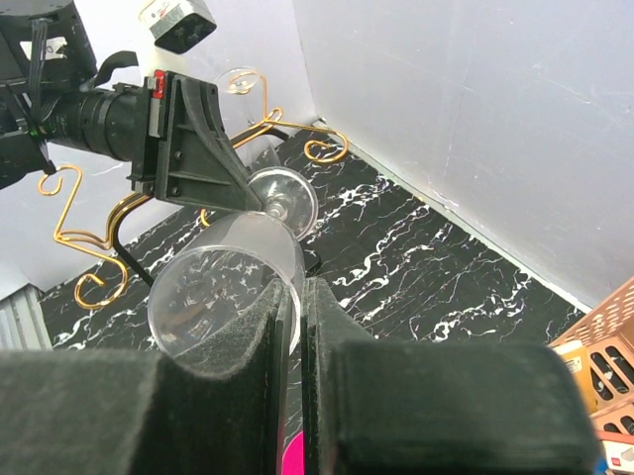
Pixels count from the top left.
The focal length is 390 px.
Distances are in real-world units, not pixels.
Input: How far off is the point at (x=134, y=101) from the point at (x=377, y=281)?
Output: About 47cm
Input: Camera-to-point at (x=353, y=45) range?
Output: About 71cm
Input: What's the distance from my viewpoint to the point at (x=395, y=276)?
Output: About 67cm
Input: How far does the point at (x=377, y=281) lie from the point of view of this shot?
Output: About 67cm
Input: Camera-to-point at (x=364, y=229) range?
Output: About 74cm
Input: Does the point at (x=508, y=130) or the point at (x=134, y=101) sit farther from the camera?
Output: The point at (x=508, y=130)
